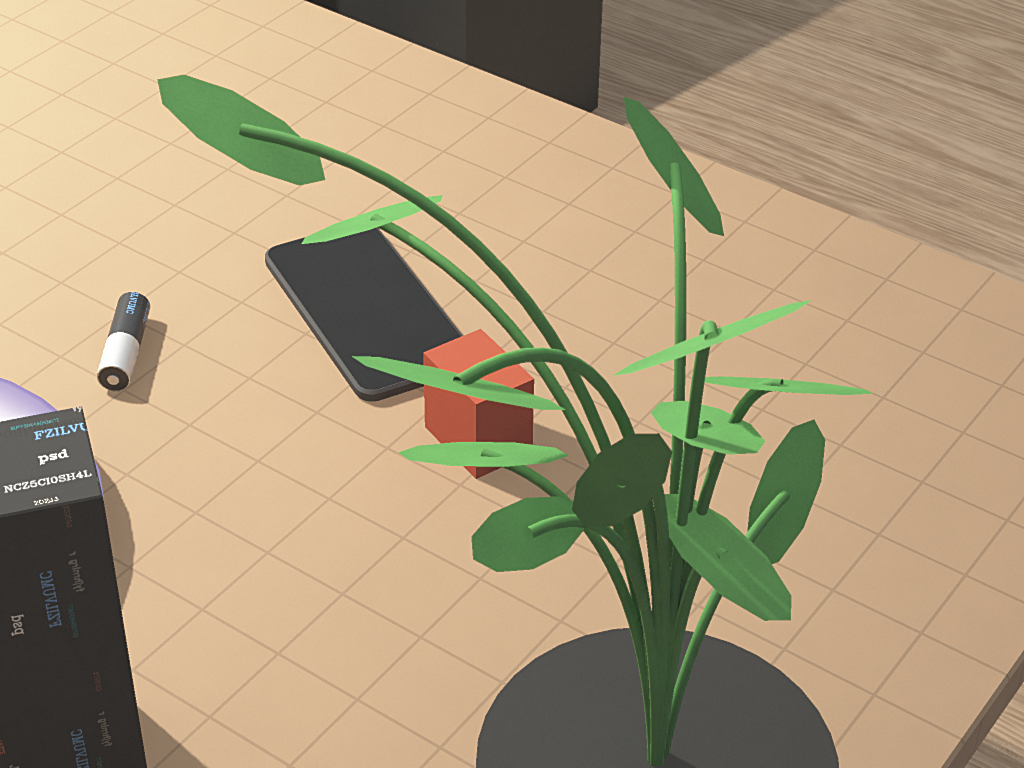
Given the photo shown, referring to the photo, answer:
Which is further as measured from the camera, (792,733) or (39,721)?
(39,721)

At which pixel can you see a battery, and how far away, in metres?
(123, 342), 1.101 metres

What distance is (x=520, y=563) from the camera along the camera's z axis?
614mm

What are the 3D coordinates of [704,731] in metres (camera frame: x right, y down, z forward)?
(0.073, 0.131, 0.766)

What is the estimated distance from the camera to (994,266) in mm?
2513

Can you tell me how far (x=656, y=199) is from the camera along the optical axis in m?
1.24

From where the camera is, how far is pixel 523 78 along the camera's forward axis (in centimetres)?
257.1

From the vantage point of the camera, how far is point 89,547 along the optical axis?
0.79 metres

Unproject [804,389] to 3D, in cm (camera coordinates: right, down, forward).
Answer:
(8.9, 0.2, 61.5)

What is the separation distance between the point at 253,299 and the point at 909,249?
0.39 m

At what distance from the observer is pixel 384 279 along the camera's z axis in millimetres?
1163

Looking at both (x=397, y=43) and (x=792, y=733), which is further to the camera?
(x=397, y=43)

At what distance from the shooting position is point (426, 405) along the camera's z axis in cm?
106.7

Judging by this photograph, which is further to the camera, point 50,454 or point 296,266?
point 296,266

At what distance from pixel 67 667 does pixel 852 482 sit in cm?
42.5

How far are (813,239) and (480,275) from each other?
202mm

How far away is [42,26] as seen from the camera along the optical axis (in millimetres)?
1387

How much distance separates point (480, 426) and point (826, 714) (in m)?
0.23
